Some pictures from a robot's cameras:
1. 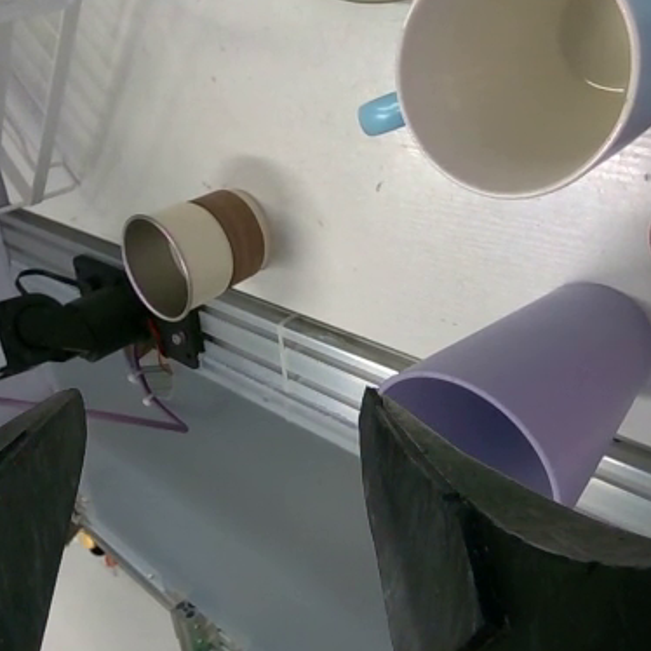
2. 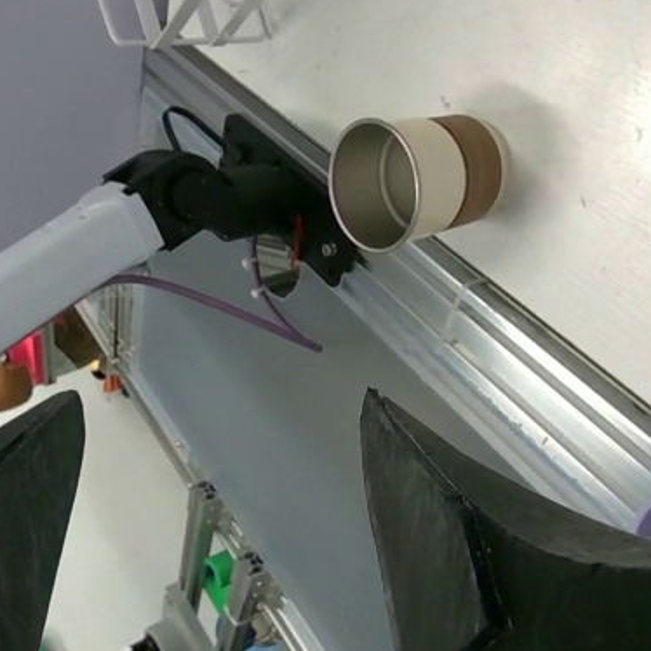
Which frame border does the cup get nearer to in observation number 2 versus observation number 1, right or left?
right
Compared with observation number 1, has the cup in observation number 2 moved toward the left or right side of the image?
right
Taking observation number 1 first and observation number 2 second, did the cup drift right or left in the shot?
right
